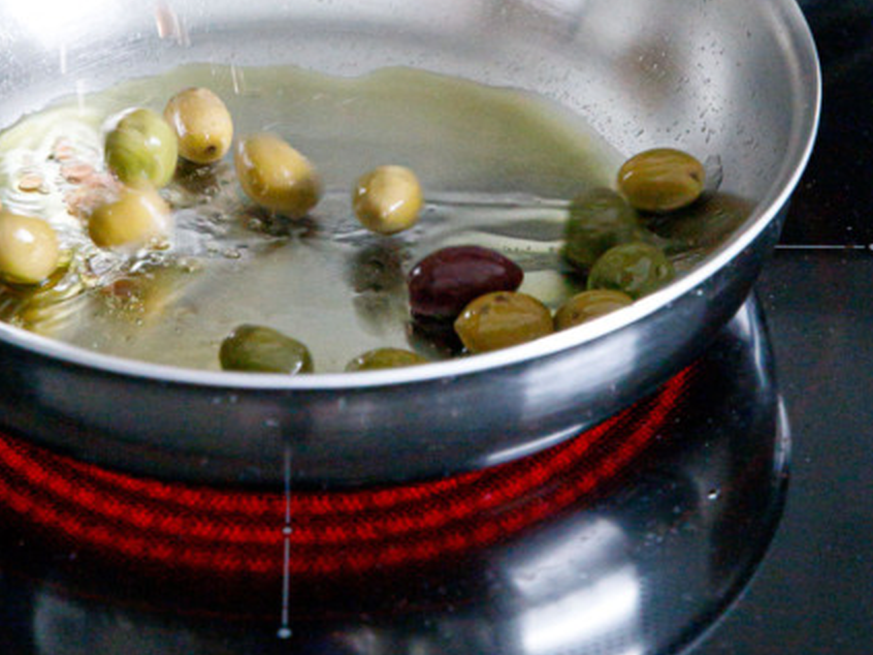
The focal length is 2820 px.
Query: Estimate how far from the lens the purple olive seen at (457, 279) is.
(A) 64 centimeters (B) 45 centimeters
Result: A
